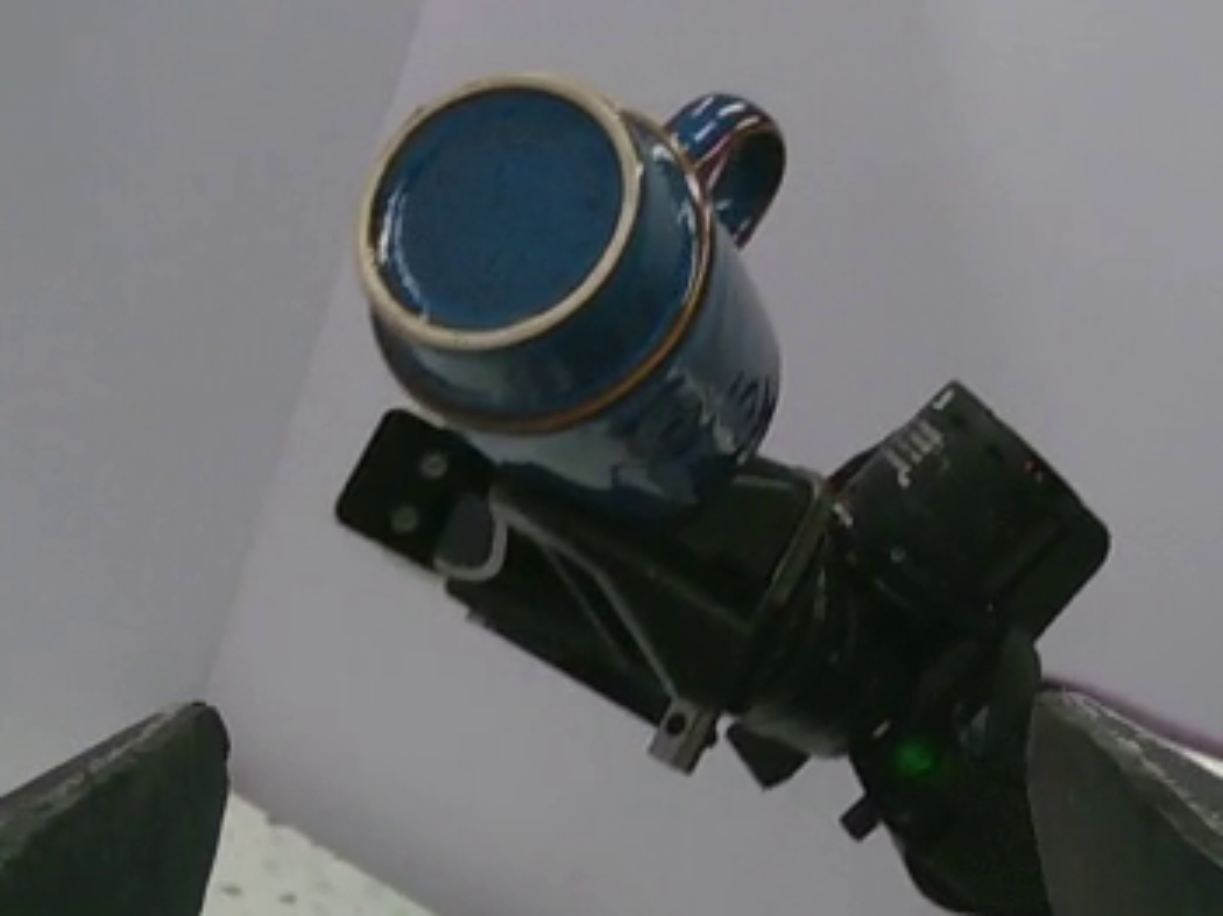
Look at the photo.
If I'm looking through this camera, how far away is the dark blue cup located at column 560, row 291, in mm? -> Looks like 217 millimeters.
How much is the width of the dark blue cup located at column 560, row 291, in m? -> Something like 0.070 meters.
